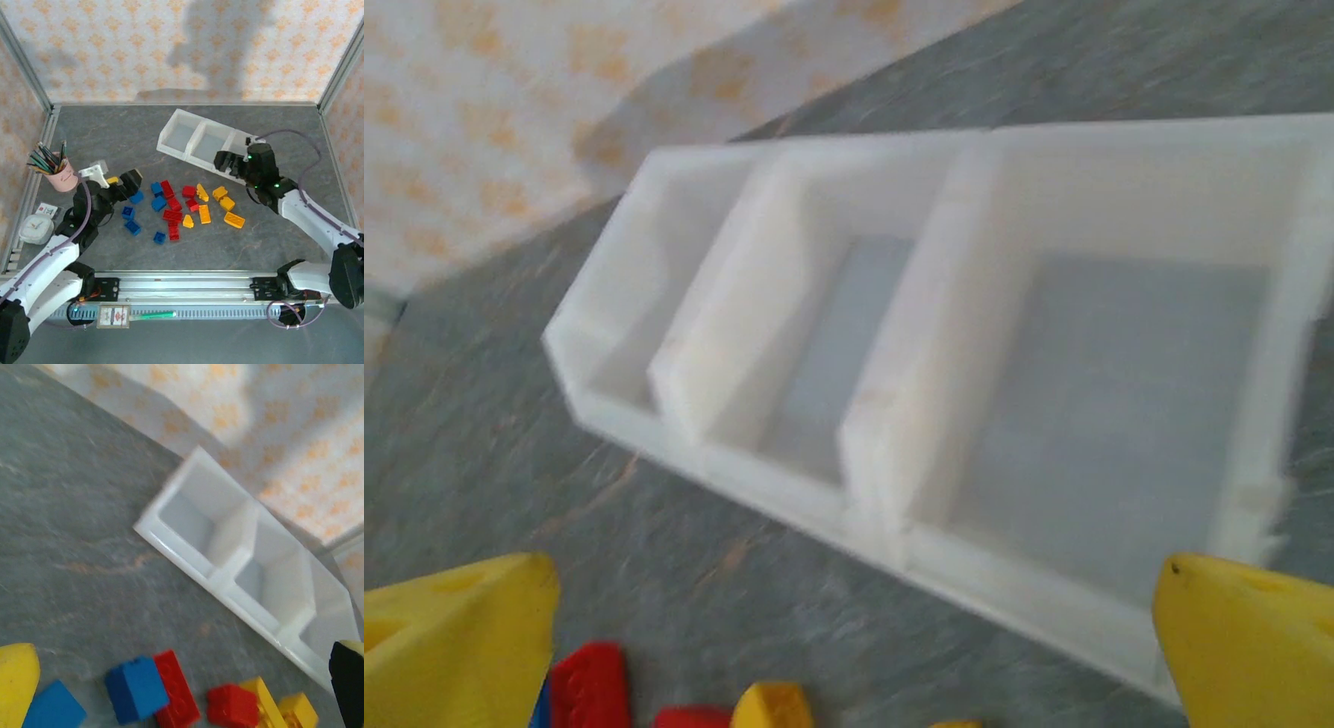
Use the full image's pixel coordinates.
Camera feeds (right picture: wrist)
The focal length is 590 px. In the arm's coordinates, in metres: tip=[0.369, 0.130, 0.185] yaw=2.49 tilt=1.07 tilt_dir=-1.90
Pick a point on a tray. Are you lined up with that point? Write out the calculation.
Tray: pixel (880, 440)
Going straight down, the gripper lands at: (1060, 645)
Gap right in the image ≈ -0.041 m
Gap up in the image ≈ 0.063 m
Image right, in the arm's axes = (cos(yaw), sin(yaw)) = (cos(2.49), sin(2.49)) = (-0.795, 0.606)
Image up, in the arm's axes = (-sin(yaw), cos(yaw)) = (-0.606, -0.795)
Move = gap right * image right + gap up * image up = -0.041 * (-0.795, 0.606) + 0.063 * (-0.606, -0.795) = (-0.006, -0.075) m
Goal = tip + move = (0.369, 0.130) + (-0.006, -0.075) = (0.363, 0.055) m
Length of the move = sqrt((-0.006)^2 + (-0.075)^2) = 0.075 m
Lined up (within 0.02 m)? 0.075 >= 0.02, so no
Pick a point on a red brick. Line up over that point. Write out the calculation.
Red brick: pixel (588, 691)
Going straight down, the gripper lands at: (1060, 645)
Gap right in the image ≈ -0.240 m
Gap up in the image ≈ -0.011 m
Image right, in the arm's axes = (cos(yaw), sin(yaw)) = (cos(2.49), sin(2.49)) = (-0.795, 0.606)
Image up, in the arm's axes = (-sin(yaw), cos(yaw)) = (-0.606, -0.795)
Move = gap right * image right + gap up * image up = -0.240 * (-0.795, 0.606) + (-0.011) * (-0.606, -0.795) = (0.197, -0.137) m
Goal = tip + move = (0.369, 0.130) + (0.197, -0.137) = (0.566, -0.007) m
Length of the move = sqrt(0.197^2 + (-0.137)^2) = 0.240 m
Lined up already (within 0.02 m)? 0.240 >= 0.02, so no
